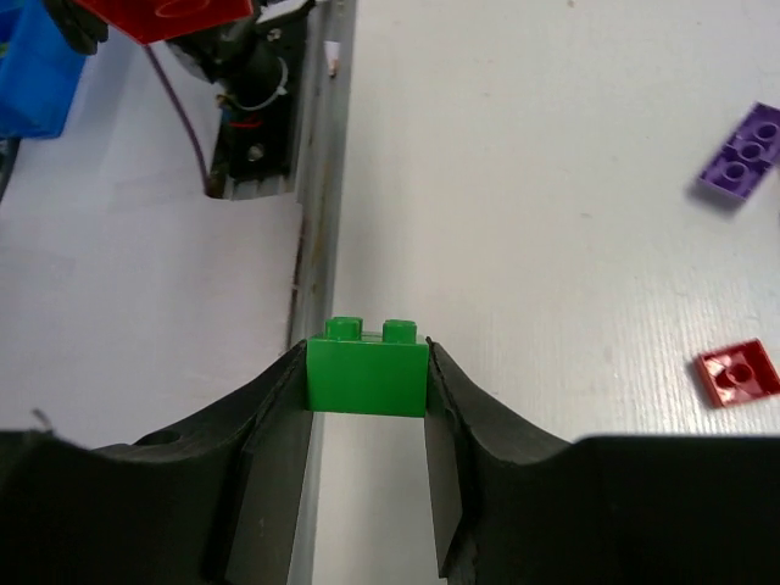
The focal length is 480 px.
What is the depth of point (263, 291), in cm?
43.7
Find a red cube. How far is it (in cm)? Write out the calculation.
Position in the image: (737, 374)
Endpoints: (729, 346), (745, 401)
Size in the image = √((745 − 729)² + (401 − 346)²) = 57 px
Real size ≈ 3.1 cm
Distance from the camera = focal length × real size / size in the image = 480 × 3.1 / 57 = 26.1 cm
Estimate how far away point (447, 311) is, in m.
0.366
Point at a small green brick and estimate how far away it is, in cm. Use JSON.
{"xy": [361, 372], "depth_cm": 13.1}
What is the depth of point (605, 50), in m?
0.380
